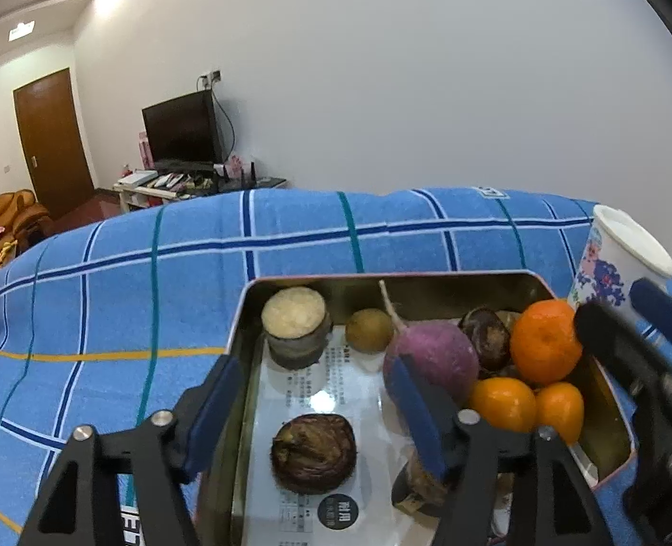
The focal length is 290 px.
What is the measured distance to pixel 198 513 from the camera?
0.217 ft

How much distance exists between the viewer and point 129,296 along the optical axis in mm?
188

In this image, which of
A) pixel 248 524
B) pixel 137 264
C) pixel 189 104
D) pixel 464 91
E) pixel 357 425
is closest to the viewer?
pixel 248 524

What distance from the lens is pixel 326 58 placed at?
1014 mm

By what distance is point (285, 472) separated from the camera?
4.16 inches

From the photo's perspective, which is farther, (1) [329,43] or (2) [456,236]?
(1) [329,43]

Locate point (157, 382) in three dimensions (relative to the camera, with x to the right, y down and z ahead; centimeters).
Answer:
(-11.7, 7.2, 15.6)

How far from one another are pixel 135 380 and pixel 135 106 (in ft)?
8.849

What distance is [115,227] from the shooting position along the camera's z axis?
0.209 meters

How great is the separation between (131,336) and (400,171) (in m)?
1.186

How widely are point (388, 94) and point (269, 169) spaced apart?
77.6 cm

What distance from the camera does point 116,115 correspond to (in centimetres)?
194.8

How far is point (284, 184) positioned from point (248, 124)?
1.336 feet

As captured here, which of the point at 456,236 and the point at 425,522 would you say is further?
the point at 456,236

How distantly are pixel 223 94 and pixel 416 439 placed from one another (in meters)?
1.787

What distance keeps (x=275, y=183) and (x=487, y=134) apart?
40.69 inches

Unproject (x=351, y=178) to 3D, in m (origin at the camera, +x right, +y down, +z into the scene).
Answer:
(0.075, -0.441, 1.305)

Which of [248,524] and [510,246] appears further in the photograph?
[510,246]

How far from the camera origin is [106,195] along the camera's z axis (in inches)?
113.88

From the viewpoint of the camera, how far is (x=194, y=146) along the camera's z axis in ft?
4.831

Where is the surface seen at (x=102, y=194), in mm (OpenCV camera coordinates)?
(-3182, -1136, 2957)

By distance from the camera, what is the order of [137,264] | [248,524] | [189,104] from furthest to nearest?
[189,104]
[137,264]
[248,524]

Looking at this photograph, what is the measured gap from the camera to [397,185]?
1.212m
